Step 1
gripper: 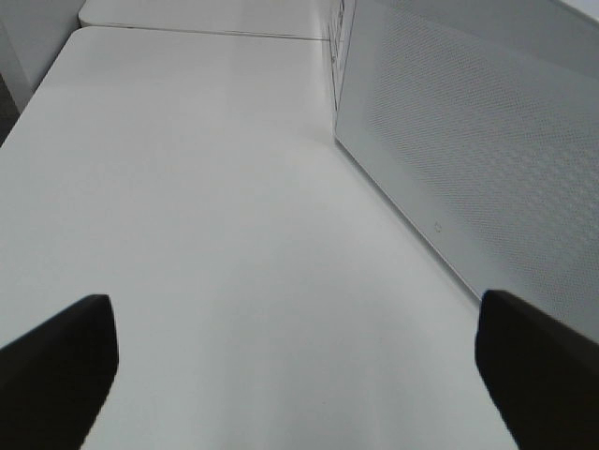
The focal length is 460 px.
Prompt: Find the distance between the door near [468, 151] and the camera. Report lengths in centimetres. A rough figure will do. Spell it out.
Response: Thirty-four centimetres.

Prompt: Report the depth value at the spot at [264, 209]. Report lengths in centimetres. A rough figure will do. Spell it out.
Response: Forty-five centimetres.

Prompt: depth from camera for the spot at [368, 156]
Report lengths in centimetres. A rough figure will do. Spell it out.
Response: Forty-seven centimetres.

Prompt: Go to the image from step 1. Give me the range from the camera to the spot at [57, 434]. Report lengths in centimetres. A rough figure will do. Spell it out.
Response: Nine centimetres.

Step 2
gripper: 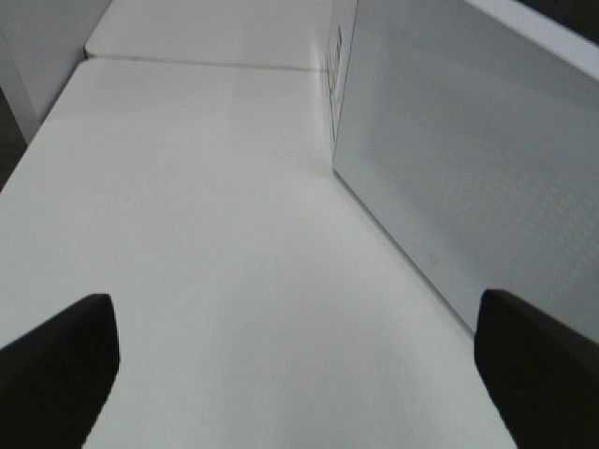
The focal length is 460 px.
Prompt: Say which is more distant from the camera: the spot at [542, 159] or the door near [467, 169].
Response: The door near [467, 169].

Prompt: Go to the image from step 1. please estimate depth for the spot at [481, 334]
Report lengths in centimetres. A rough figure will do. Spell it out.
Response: Twelve centimetres.

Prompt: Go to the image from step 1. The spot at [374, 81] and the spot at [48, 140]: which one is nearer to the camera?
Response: The spot at [374, 81].

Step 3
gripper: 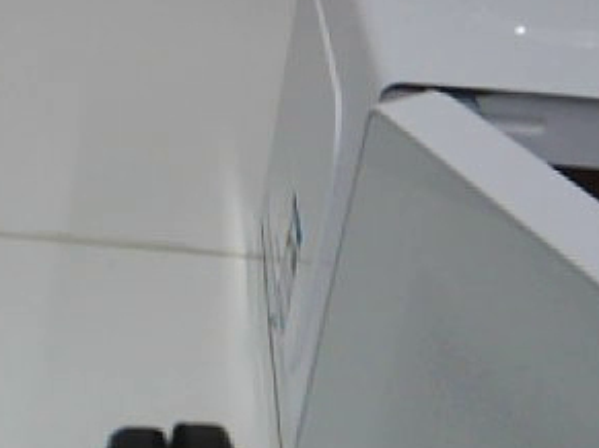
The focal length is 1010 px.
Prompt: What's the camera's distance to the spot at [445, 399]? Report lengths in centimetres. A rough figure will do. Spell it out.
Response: Thirty-six centimetres.

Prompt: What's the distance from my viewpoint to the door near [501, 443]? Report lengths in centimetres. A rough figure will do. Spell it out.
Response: Thirty-four centimetres.

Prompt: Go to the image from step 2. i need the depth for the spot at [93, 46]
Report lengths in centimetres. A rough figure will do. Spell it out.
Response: Seventy centimetres.

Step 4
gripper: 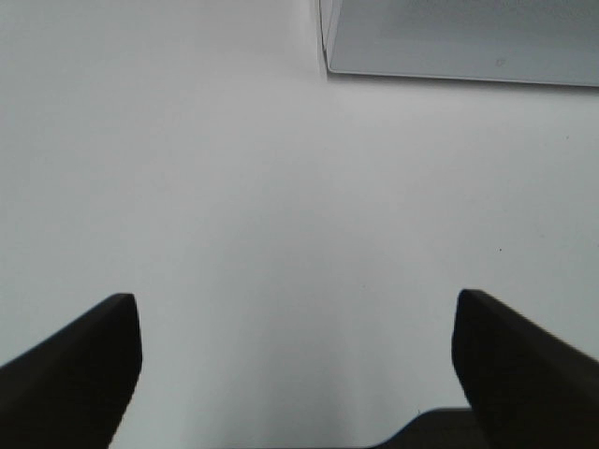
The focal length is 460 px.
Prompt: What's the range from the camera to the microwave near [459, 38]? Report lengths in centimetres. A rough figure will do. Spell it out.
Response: Forty-two centimetres.

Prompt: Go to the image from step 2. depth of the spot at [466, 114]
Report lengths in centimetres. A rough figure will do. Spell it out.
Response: Thirty-three centimetres.

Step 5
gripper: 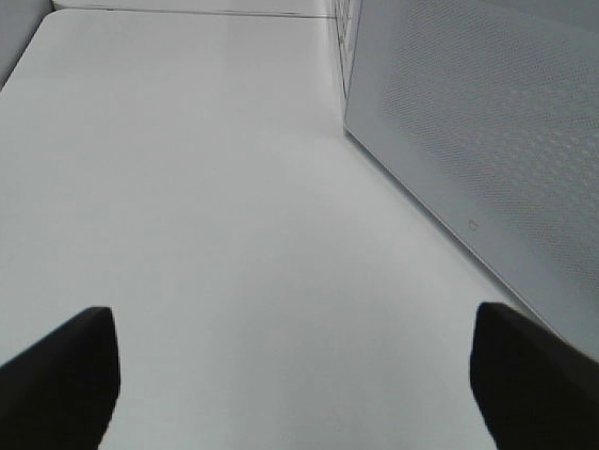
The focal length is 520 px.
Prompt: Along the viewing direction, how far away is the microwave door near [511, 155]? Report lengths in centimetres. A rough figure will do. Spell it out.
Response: Thirty-six centimetres.

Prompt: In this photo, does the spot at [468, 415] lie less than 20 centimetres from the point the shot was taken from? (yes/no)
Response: No.

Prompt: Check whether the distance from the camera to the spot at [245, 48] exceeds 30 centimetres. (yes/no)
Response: Yes.

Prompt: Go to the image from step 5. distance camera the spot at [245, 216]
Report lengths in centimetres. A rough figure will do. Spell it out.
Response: Forty-five centimetres.

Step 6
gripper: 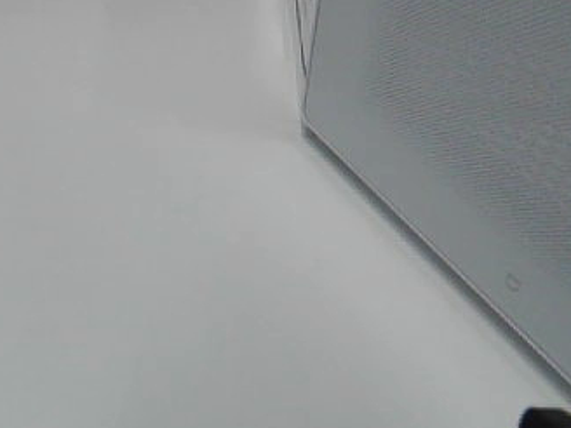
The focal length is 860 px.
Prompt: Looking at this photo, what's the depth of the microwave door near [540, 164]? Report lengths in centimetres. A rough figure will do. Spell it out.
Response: Thirty-eight centimetres.

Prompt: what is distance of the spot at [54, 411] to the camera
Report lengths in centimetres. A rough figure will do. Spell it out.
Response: Thirty-eight centimetres.

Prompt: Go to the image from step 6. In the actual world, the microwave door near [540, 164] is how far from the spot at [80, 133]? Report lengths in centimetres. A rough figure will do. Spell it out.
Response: Twenty-seven centimetres.

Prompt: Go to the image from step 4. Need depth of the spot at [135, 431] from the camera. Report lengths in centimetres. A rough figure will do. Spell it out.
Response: Twenty-nine centimetres.

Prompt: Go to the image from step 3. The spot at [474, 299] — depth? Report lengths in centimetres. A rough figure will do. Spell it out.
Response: Thirty-four centimetres.

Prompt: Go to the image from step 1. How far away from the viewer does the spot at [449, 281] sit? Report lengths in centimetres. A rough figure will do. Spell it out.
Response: Forty centimetres.

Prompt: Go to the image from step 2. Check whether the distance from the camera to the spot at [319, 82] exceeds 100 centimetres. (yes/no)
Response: No.

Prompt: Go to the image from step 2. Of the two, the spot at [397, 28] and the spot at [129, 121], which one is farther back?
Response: The spot at [129, 121].

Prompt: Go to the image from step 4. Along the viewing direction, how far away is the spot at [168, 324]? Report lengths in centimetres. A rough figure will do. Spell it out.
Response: Thirty-two centimetres.

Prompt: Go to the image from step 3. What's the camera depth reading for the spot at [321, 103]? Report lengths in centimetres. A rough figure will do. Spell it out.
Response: Forty-seven centimetres.

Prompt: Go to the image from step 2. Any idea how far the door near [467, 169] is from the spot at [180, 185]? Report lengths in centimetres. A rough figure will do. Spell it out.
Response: Thirty centimetres.

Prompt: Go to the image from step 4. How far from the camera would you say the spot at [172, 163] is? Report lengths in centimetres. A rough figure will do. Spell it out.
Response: Thirty-nine centimetres.

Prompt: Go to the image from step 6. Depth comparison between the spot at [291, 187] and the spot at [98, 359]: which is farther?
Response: The spot at [291, 187].

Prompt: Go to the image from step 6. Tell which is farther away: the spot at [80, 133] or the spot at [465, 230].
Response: The spot at [80, 133].

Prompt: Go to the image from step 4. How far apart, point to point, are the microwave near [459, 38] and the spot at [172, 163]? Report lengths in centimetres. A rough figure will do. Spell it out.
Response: Twenty-eight centimetres.

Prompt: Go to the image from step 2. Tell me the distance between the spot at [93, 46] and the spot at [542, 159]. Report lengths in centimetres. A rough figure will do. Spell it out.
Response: Sixty-five centimetres.

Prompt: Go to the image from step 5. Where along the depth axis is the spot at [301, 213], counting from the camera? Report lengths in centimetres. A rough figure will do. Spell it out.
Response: Forty-five centimetres.

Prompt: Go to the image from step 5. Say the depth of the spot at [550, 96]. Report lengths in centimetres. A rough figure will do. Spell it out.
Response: Thirty-one centimetres.

